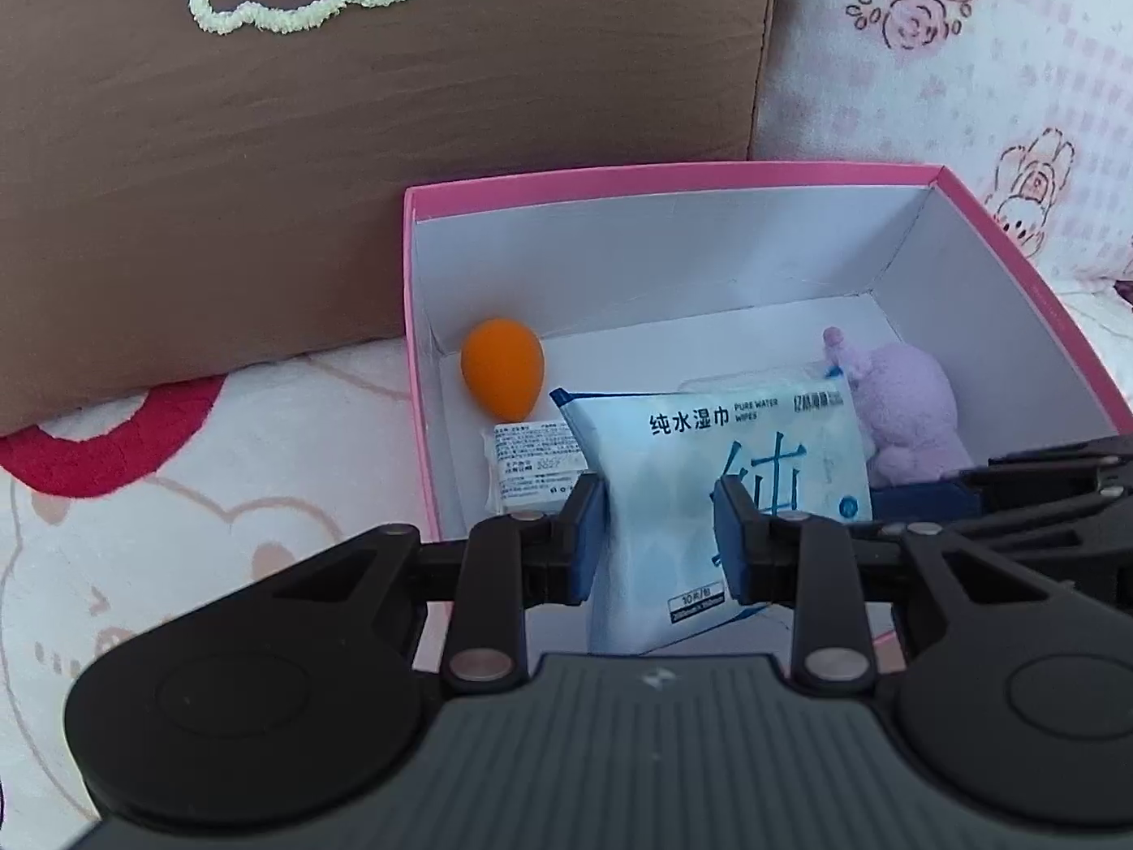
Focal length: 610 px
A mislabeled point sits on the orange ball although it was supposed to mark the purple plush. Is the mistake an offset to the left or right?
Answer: left
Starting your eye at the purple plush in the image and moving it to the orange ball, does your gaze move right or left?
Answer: left
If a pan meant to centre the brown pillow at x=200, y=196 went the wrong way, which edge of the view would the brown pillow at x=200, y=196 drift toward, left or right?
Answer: left
